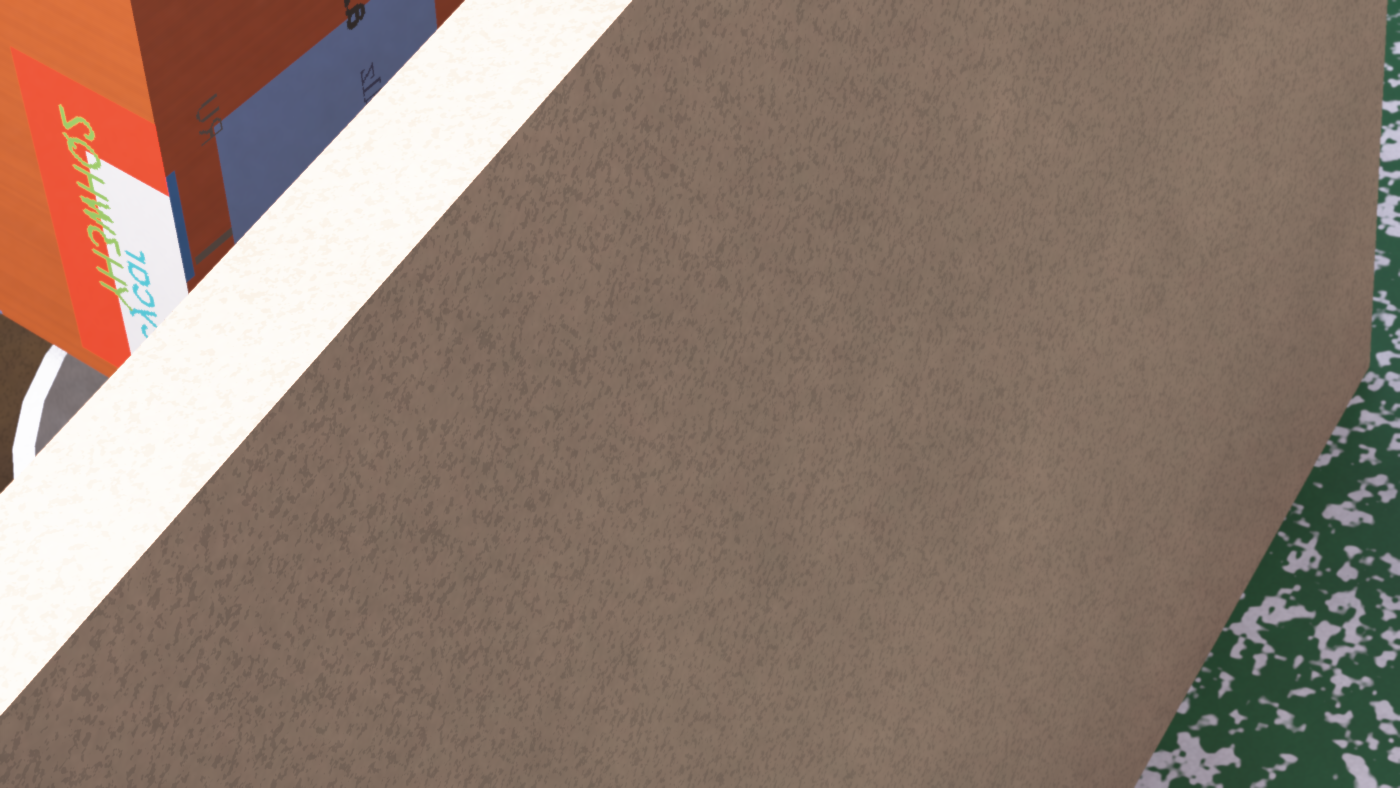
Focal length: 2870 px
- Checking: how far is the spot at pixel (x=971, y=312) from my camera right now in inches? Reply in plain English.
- The distance from the camera to the spot at pixel (x=971, y=312) comes out to 13.0 inches.
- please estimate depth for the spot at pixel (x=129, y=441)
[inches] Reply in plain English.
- In camera coordinates, the spot at pixel (x=129, y=441) has a depth of 8.4 inches.
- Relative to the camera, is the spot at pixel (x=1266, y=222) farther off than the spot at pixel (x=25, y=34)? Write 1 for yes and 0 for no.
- 1
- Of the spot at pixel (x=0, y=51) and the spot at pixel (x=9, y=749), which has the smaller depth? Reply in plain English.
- Of the spot at pixel (x=0, y=51) and the spot at pixel (x=9, y=749), the lower depth value goes to the spot at pixel (x=9, y=749).
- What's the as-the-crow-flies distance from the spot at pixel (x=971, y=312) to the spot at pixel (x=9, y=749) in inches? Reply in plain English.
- The distance separating the spot at pixel (x=971, y=312) and the spot at pixel (x=9, y=749) is roughly 6.3 inches.
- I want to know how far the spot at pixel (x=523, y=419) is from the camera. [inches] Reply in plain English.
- The spot at pixel (x=523, y=419) lies at roughly 9.7 inches from the camera.
